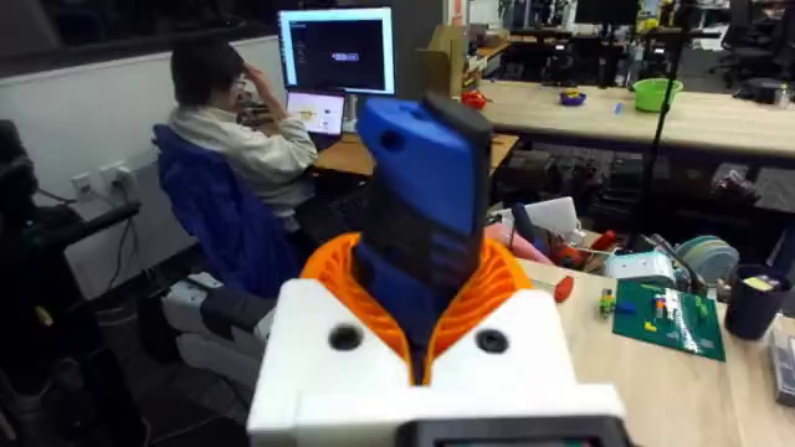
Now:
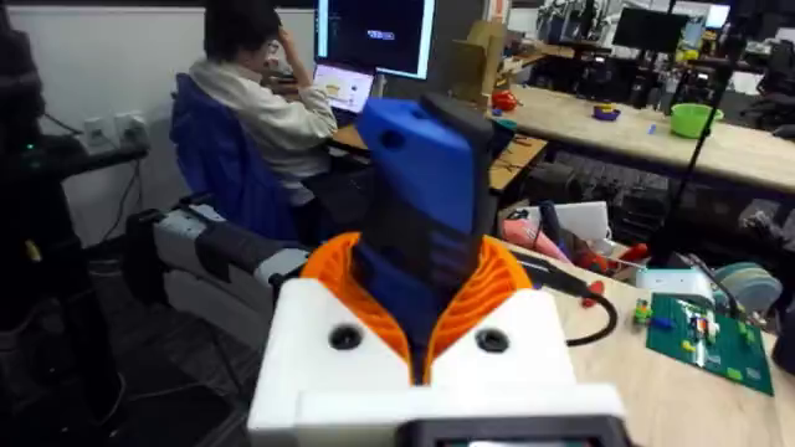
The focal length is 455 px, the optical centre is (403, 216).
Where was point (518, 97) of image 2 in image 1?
[486, 95]
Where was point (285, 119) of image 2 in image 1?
[268, 154]
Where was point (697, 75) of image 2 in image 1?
[654, 49]
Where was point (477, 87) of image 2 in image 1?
[446, 91]
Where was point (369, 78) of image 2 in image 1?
[340, 100]
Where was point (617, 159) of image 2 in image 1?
[588, 143]
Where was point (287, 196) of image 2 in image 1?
[282, 224]
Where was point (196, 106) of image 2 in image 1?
[182, 155]
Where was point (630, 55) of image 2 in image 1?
[593, 31]
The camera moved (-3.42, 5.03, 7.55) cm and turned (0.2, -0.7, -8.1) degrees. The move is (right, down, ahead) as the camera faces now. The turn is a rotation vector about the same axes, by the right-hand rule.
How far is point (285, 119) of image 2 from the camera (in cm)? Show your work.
Match in image 1: (268, 154)
Lens distortion: small
Corrected for the turn = (268, 154) rotated by (-0.2, 0.7, 8.1) degrees = (284, 138)
Disparity in y = 138 - 119 = 19 px
Pixels from centre = 138 - 216 = -78 px
Depth = (focal length * move down - pixels from centre * move ahead) / disparity = (455 * 5.03 - (-78) * 7.55) / 19 = (2288.65 - (-588.9)) / 19 = 2877.55 / 19 = 151.5 cm
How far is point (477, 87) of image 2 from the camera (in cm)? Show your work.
Match in image 1: (446, 91)
Lens distortion: small
Corrected for the turn = (446, 91) rotated by (-0.2, 0.7, 8.1) degrees = (469, 100)
Disparity in y = 100 - 87 = 13 px
Pixels from centre = 100 - 216 = -116 px
Depth = (focal length * move down - pixels from centre * move ahead) / disparity = (455 * 5.03 - (-116) * 7.55) / 13 = (2288.65 - (-875.8)) / 13 = 3164.45 / 13 = 243.4 cm
